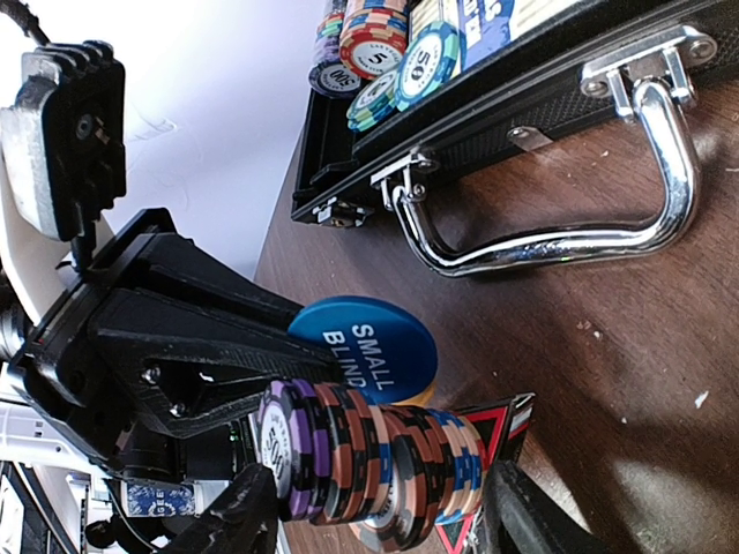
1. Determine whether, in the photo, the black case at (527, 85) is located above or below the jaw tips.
Above.
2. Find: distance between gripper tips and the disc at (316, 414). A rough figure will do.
About 3 centimetres.
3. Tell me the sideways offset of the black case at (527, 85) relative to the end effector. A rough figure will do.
Right: 4 centimetres.
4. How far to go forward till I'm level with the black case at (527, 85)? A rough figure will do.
About 3 centimetres.
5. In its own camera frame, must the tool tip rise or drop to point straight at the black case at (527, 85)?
Up.
